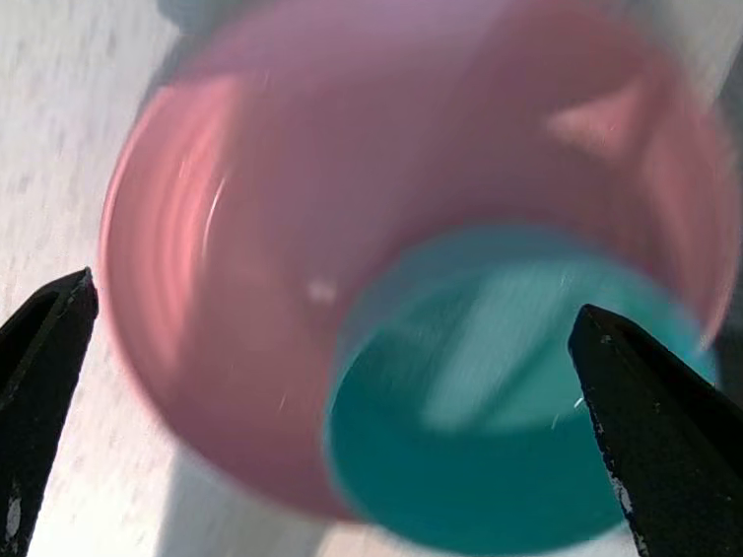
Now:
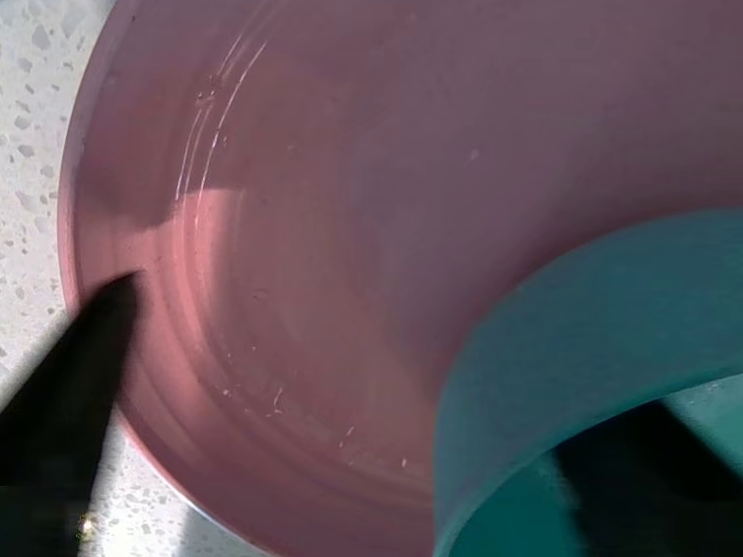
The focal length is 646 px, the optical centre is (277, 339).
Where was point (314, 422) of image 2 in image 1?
[256, 385]
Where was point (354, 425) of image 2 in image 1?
[284, 387]
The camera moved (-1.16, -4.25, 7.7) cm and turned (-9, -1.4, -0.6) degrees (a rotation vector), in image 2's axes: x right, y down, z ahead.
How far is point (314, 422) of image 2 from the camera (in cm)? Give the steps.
Match in image 1: (256, 385)
Lens distortion: small
With the camera's turn undone = (256, 385) rotated by (9, 1.4, 0.6) degrees = (272, 283)
Shift in y = 283 − 422 = -139 px
Pixels from centre = 283 − 339 = -56 px
Depth = (focal length × move down − pixels from centre × move ahead) / shift = (646 × (-4.25) − (-56) × 7.7) / (-139) = (-2745.5 − (-431.2)) / (-139) = -2314.3 / (-139) = 16.6 cm
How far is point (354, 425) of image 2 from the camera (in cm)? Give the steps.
Match in image 1: (284, 387)
Lens distortion: small
With the camera's turn undone = (284, 387) rotated by (9, 1.4, 0.6) degrees = (300, 285)
Shift in y = 285 − 425 = -140 px
Pixels from centre = 285 − 339 = -54 px
Depth = (focal length × move down − pixels from centre × move ahead) / shift = (646 × (-4.25) − (-54) × 7.7) / (-140) = (-2745.5 − (-415.8)) / (-140) = -2329.7 / (-140) = 16.6 cm
